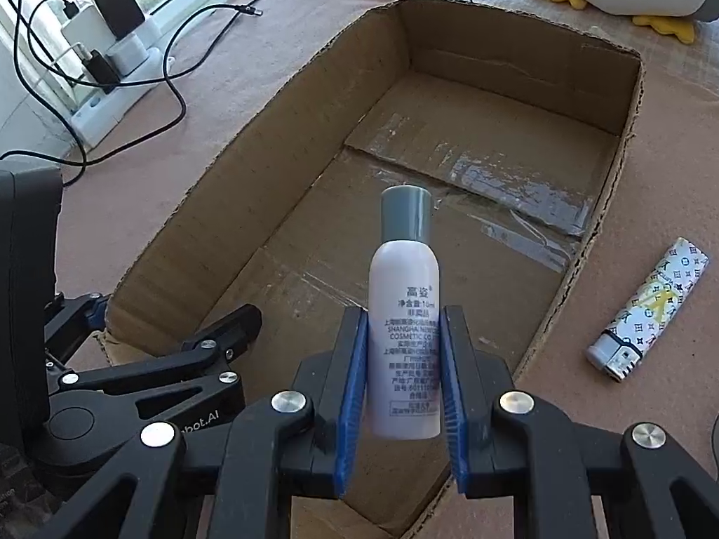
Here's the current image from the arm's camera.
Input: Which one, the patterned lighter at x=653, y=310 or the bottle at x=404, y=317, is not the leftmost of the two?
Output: the patterned lighter
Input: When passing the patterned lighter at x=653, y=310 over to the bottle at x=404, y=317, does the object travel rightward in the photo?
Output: no
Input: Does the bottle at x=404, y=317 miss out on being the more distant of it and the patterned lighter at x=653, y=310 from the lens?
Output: yes
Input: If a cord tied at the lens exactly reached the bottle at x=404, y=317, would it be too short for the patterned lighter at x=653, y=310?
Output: yes
